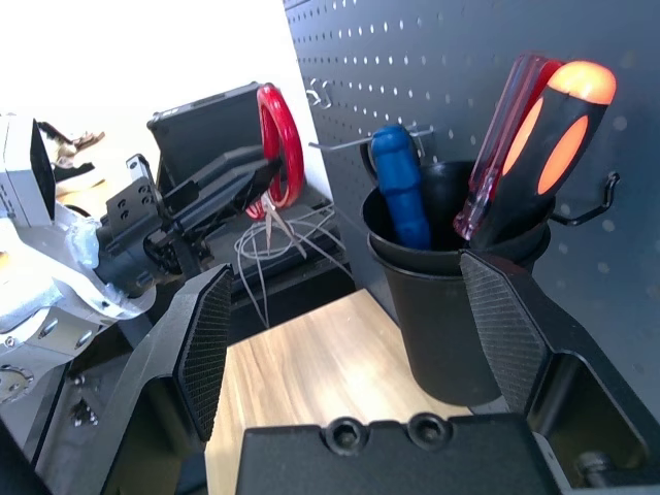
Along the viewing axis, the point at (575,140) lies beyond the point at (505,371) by 0.04 m.
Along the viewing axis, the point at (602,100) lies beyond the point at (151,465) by 0.05 m.
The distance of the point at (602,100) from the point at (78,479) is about 0.17 m.
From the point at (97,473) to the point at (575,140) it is 0.16 m.
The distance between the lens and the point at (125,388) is 0.08 m.
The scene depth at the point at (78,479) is 0.06 m.
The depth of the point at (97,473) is 0.06 m.
